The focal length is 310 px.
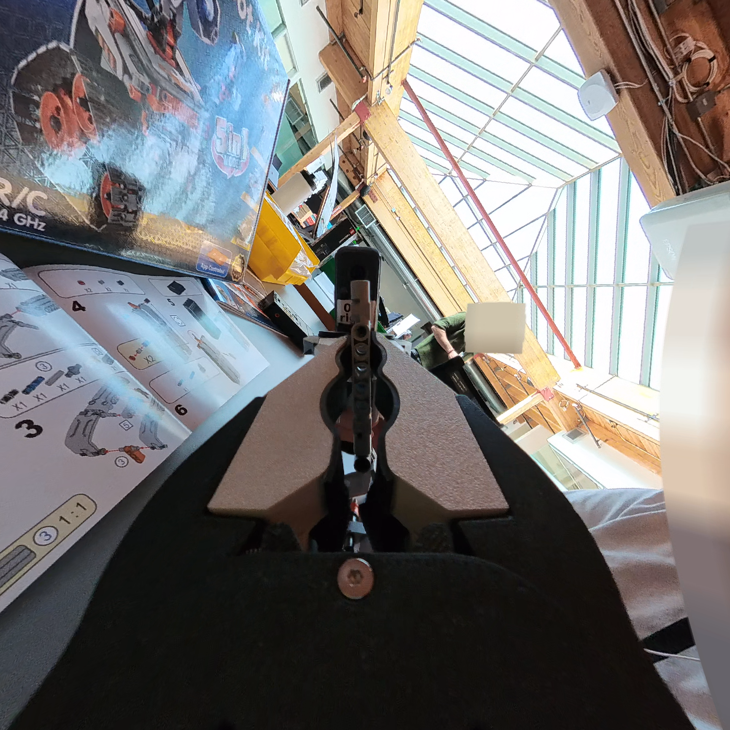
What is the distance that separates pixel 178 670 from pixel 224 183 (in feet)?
1.03

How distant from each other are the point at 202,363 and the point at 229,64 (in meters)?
0.23

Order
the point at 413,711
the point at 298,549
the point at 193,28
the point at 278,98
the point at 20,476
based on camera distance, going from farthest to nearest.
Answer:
the point at 278,98 > the point at 193,28 > the point at 20,476 > the point at 298,549 > the point at 413,711

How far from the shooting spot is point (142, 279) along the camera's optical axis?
25.1 centimetres

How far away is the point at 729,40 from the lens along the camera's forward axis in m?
1.84

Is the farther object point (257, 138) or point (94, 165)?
point (257, 138)

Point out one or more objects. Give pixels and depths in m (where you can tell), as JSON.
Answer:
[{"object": "counter", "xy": [284, 347]}, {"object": "grey perforated building-toy beam", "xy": [361, 379], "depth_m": 0.125}]

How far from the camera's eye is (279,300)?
0.49 metres

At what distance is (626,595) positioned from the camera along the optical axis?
297 mm

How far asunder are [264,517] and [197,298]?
12.21 inches

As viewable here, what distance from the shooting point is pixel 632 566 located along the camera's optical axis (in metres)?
0.31

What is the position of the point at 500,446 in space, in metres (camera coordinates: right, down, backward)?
(0.035, 0.021, -0.078)

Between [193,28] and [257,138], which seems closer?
[193,28]

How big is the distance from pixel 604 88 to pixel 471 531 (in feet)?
9.93

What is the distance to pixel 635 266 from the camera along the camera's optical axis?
184.35 inches

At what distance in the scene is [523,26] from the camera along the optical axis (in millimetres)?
4189

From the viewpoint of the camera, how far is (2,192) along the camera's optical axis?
129 mm

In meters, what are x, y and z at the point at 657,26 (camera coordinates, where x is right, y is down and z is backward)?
(1.737, -2.015, -1.821)
